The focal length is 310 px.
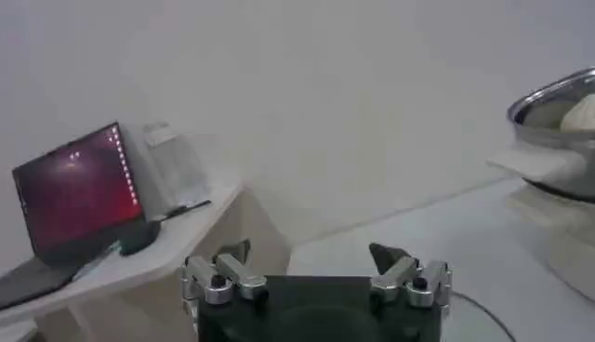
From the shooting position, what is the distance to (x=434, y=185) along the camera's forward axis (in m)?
0.70

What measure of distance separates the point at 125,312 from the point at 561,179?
106.6 cm

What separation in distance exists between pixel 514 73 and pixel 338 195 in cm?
44.8

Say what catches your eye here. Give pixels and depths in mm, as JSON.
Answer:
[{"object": "laptop", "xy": [80, 196], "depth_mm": 789}]

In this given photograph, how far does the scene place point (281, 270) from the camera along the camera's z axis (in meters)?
0.80

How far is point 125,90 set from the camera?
748mm

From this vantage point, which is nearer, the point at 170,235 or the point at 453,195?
the point at 170,235

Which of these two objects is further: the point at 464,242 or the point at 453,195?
the point at 453,195

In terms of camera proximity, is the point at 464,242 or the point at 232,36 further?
the point at 232,36

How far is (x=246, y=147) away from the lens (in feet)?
2.43

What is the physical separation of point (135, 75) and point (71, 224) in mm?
425

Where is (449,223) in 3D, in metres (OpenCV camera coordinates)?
(0.303, 0.097, 0.613)

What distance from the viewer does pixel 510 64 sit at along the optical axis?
0.62 metres

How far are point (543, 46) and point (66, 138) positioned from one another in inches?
44.72

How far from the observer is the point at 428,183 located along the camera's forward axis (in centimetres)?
70.6

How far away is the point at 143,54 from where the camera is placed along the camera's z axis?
2.355 feet

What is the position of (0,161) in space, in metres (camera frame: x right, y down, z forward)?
(-0.834, -0.038, 0.855)

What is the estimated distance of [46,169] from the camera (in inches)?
31.93
